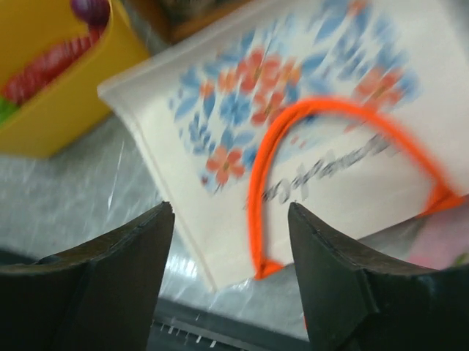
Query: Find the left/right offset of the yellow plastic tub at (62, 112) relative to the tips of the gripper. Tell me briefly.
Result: Probably 25.9 cm left.
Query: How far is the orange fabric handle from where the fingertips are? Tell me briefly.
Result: approx 22.0 cm
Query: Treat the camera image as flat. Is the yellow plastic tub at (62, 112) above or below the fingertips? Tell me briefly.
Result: The yellow plastic tub at (62, 112) appears above the fingertips in the camera image.
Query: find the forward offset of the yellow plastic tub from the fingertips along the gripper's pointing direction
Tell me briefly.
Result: About 25.6 cm.
